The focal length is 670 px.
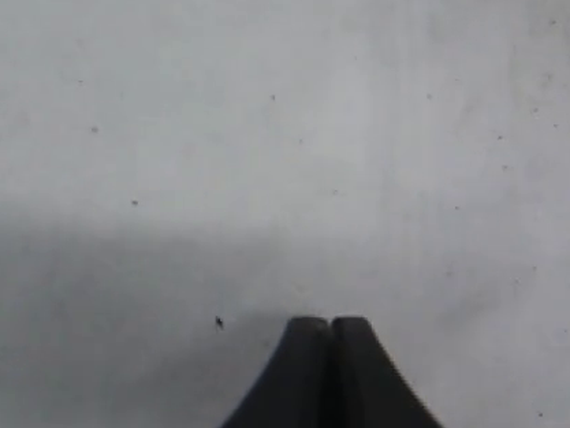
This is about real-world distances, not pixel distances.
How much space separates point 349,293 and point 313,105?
0.138 ft

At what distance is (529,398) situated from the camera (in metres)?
0.160

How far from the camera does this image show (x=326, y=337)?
11.0cm

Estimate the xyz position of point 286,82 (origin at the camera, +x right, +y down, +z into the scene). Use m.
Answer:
(0.000, -0.029, 0.147)

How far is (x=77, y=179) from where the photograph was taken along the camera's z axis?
0.415 ft

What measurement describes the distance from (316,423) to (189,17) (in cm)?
8.8

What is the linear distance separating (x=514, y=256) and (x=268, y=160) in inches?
2.67

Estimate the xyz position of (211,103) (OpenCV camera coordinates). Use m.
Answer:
(-0.015, -0.023, 0.139)

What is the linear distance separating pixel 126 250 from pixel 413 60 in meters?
0.083

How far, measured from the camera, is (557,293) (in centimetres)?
16.9

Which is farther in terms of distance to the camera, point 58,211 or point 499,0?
point 499,0

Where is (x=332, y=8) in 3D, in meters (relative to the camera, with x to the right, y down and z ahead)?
(0.011, -0.048, 0.155)

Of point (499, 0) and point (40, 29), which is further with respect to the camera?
point (499, 0)

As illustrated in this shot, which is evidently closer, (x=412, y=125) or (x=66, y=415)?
(x=66, y=415)

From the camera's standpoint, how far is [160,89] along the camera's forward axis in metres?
0.135

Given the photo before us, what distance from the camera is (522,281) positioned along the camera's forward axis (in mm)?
165

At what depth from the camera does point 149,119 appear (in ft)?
0.438

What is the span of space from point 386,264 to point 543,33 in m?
0.085

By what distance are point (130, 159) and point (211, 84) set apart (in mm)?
24

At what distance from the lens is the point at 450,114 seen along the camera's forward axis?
16.4 centimetres

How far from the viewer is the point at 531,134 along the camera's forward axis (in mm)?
174
